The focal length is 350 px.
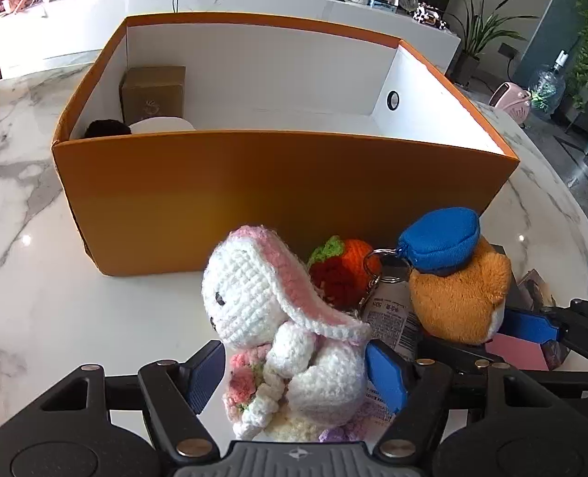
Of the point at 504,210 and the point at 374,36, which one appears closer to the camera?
the point at 374,36

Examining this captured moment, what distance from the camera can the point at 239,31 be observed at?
0.294 metres

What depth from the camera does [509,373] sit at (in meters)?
0.080

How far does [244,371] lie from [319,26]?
1.065 feet

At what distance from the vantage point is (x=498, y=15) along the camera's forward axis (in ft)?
4.864

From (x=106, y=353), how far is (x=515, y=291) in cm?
30.8

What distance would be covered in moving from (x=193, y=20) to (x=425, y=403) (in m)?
0.344

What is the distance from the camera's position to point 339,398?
0.407 ft

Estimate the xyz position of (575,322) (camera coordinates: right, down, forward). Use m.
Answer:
(0.155, 0.042, 0.139)

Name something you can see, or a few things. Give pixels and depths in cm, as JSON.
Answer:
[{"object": "open orange box", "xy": [278, 196], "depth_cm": 19.1}, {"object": "small brown carton", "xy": [153, 92], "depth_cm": 27.9}, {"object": "crocheted carrot", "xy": [343, 266], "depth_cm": 20.3}, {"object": "dog", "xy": [459, 289], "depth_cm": 15.7}, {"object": "white crocheted rabbit", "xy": [292, 326], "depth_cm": 13.6}]

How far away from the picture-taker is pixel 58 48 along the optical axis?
1206mm

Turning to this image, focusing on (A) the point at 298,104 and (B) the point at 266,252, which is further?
(A) the point at 298,104

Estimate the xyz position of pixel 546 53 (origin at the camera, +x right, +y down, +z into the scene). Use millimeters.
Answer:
(1816, -1403, 1740)

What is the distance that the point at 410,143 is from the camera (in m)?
0.178

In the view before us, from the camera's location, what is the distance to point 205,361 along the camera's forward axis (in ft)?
0.373

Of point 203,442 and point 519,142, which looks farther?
point 519,142

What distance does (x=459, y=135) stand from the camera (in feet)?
0.890

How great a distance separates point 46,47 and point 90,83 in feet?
5.564
